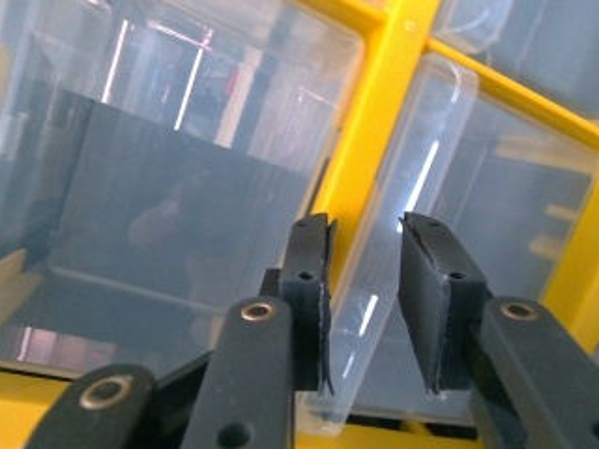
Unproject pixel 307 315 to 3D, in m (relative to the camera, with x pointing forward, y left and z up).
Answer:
(0.073, -0.002, -0.016)

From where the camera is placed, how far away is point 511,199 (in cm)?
12.4

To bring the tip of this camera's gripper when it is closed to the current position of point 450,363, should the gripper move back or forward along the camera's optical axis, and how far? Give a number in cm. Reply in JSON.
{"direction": "back", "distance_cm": 3.7}

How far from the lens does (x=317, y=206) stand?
10.2 centimetres

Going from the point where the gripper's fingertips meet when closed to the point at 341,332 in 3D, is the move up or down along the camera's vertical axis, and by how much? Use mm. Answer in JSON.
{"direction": "down", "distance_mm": 19}

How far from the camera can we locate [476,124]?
106mm

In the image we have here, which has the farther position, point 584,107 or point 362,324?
point 584,107

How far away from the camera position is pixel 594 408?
0.05m

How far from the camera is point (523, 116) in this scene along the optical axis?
109 mm

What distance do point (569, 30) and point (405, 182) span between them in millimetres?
86

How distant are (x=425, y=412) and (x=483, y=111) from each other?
9.8 centimetres

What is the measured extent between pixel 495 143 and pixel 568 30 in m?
0.05

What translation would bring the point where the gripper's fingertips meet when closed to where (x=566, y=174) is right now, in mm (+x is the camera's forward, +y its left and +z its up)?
(21, -75, 25)

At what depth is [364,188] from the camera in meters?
0.10

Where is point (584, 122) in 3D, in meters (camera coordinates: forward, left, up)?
(0.120, -0.089, 0.032)

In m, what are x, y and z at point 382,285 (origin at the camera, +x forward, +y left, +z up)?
(0.099, -0.021, -0.015)

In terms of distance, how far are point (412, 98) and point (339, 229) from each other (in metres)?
0.04

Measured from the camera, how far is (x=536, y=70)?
4.55 inches

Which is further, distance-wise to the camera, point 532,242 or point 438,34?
point 532,242

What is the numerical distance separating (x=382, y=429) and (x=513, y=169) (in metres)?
0.09

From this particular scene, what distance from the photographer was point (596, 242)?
0.13 meters

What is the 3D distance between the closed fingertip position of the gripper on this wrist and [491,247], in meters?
0.05

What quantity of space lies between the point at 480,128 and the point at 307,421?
8.9 centimetres

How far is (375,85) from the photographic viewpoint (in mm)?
107

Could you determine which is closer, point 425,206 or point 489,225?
point 425,206
